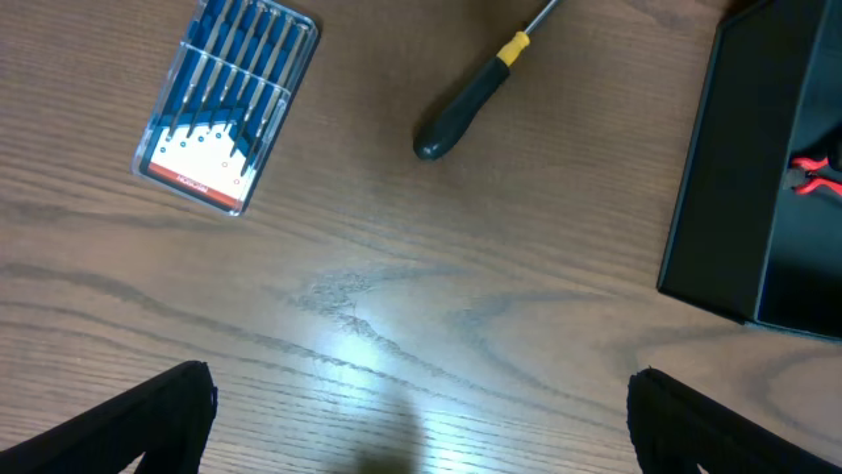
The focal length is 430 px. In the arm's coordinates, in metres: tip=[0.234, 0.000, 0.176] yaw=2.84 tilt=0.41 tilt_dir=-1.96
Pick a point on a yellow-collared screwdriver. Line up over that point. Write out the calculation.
Yellow-collared screwdriver: at (440, 136)
Where the gripper would land: (411, 276)
Offset right in the picture ≈ 0.017 m
Offset up in the picture ≈ 0.088 m
Picture right, in the arm's axes = (cos(yaw), sin(yaw)) = (cos(2.84), sin(2.84)) = (-0.955, 0.297)
Picture up, in the arm's axes = (-sin(yaw), cos(yaw)) = (-0.297, -0.955)
Move = offset right * picture right + offset up * picture up = 0.017 * (-0.955, 0.297) + 0.088 * (-0.297, -0.955) = (-0.042, -0.079) m
Target = tip + move = (0.234, 0.000) + (-0.042, -0.079) = (0.192, -0.079) m
Length of the move = sqrt((-0.042)^2 + (-0.079)^2) = 0.089 m
Lined up already (within 0.02 m)? 0.089 >= 0.02, so no
